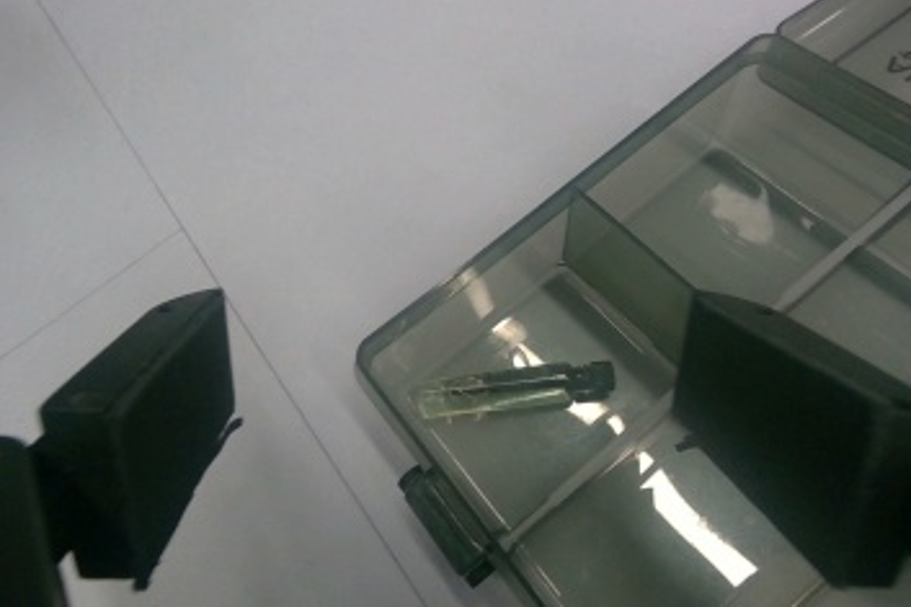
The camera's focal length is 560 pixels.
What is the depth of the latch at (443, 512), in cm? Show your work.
Physical size ~ 2.7 cm
Endpoints: (411, 469), (490, 574)
Apparent size = sqrt((490 - 411)**2 + (574 - 469)**2) = 131 px
Distance from the camera = focal length * physical size / apparent size = 560 * 2.7 / 131 = 11.5 cm
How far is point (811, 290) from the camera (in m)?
0.147
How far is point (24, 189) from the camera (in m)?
0.222
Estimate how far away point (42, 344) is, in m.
0.191
